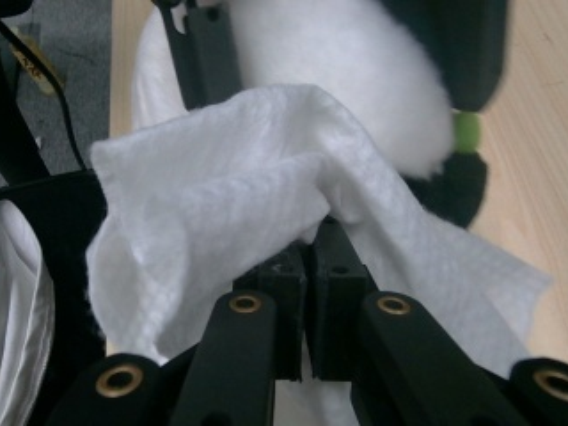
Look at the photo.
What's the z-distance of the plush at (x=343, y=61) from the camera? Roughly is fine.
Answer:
About 12 centimeters.
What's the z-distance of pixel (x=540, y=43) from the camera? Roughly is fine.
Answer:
About 31 centimeters.
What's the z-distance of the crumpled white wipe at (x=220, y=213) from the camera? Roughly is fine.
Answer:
About 8 centimeters.
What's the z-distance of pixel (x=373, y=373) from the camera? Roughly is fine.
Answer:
About 7 centimeters.
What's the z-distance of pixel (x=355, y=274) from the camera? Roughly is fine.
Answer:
About 8 centimeters.
